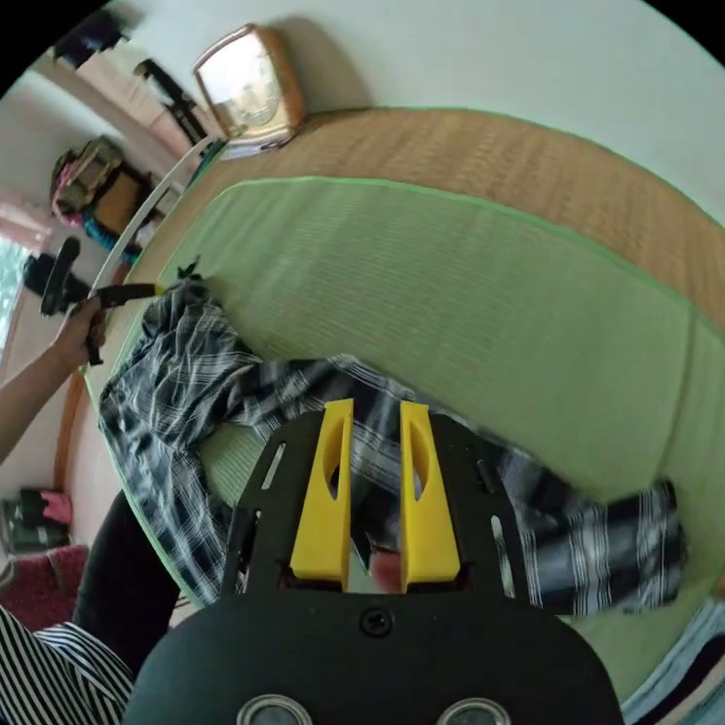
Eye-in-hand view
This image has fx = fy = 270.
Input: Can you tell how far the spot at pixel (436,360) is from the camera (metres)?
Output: 0.269
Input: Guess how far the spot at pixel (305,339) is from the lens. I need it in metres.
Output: 0.332
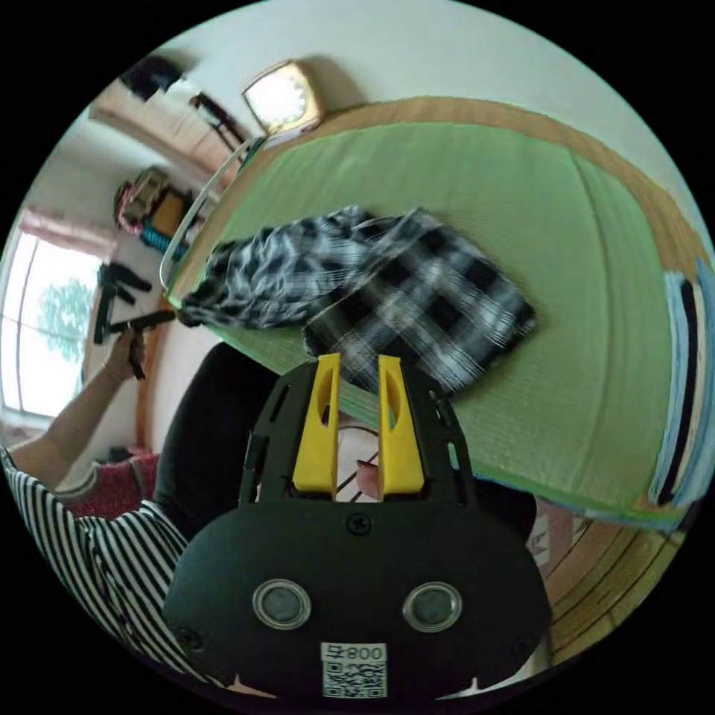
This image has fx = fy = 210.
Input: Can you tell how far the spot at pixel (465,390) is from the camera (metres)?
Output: 0.224
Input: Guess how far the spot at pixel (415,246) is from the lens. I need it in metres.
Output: 0.253
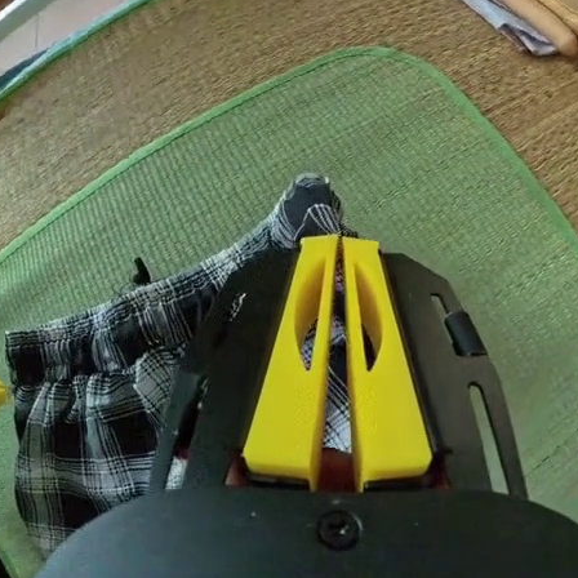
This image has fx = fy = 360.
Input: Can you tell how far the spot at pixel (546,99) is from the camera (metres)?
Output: 0.258
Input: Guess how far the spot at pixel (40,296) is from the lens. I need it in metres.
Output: 0.297
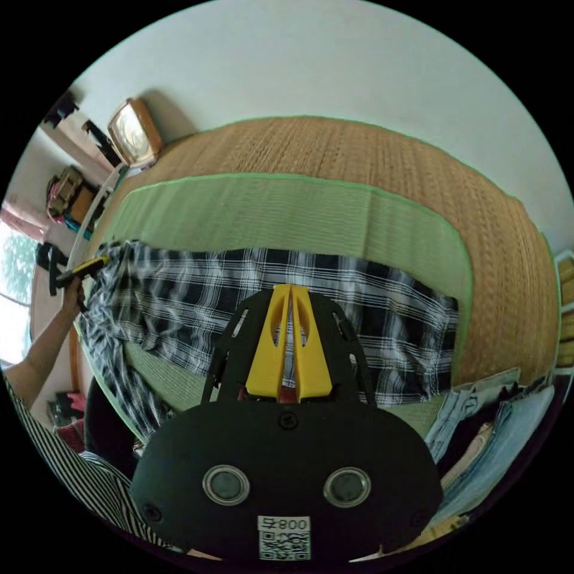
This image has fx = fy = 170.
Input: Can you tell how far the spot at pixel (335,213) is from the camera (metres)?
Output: 0.254
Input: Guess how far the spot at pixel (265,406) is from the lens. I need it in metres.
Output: 0.049
